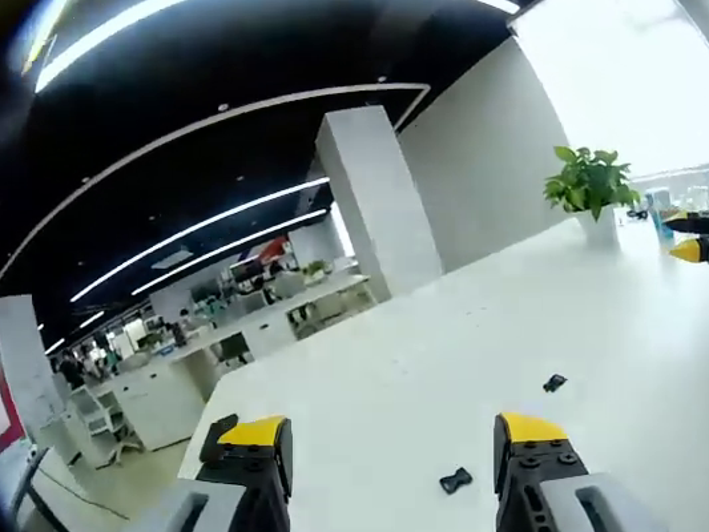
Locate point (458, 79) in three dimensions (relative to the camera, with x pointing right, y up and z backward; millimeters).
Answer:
(993, 1965, -2303)

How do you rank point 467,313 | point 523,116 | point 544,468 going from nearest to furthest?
1. point 544,468
2. point 467,313
3. point 523,116

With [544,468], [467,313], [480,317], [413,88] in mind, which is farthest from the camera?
[413,88]

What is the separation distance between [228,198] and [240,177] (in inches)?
21.34

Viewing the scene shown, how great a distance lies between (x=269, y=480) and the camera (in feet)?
0.21

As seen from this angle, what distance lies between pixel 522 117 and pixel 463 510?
2.63 meters

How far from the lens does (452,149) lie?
2.81m

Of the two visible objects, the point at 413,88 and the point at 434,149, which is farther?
the point at 434,149

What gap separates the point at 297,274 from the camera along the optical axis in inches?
160.92

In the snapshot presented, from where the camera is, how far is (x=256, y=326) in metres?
2.17

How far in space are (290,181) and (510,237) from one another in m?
3.19

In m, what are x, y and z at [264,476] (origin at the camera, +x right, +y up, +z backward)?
(-0.030, -0.063, -0.065)

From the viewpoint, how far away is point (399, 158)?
2794 millimetres

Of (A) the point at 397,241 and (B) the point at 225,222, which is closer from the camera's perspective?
(A) the point at 397,241

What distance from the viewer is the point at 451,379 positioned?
0.39m

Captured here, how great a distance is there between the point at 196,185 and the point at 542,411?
3.74m

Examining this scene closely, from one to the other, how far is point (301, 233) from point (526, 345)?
446.8 cm

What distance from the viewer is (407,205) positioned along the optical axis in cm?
281.1

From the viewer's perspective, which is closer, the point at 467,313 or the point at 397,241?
the point at 467,313

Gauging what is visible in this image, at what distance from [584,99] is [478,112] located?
1.14 m

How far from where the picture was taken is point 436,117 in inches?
112.28

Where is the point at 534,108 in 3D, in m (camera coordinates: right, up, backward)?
(1.426, 1.362, -1.720)

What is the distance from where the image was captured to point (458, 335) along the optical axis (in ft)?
1.76
